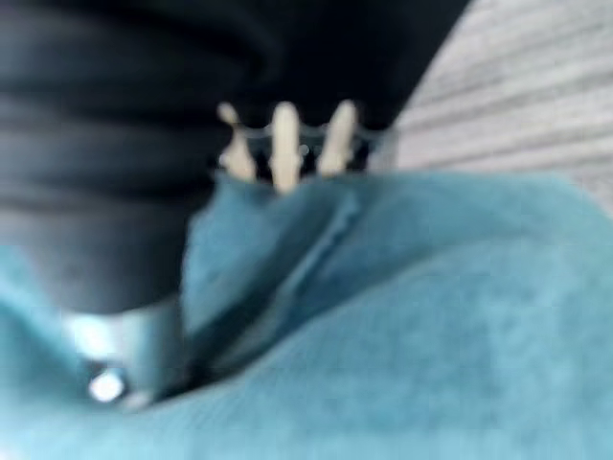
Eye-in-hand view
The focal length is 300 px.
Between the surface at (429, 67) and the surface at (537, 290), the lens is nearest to the surface at (537, 290).
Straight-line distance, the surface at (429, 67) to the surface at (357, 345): 84 mm.
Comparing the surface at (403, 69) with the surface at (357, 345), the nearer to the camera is the surface at (357, 345).
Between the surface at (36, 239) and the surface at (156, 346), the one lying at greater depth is the surface at (156, 346).
